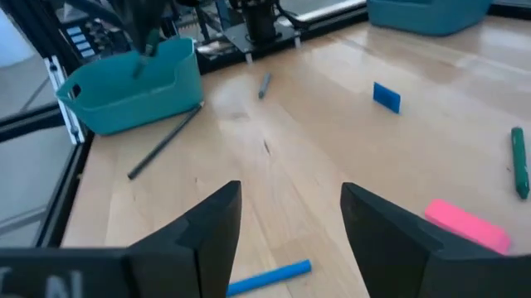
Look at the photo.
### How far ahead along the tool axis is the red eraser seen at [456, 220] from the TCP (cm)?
7.0 centimetres

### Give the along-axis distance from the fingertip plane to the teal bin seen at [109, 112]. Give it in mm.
279 millimetres

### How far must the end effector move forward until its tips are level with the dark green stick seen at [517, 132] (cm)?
14.3 centimetres

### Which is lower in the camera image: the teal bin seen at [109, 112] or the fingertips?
the fingertips

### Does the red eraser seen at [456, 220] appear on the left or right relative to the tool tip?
right

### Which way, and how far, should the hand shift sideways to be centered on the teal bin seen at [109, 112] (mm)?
left 231 millimetres

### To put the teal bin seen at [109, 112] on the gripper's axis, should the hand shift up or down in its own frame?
down

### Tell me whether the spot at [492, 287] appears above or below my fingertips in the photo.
below

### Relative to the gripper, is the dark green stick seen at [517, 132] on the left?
no

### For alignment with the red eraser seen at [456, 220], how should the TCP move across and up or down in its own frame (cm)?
right 13.2 centimetres, then down 6.4 centimetres

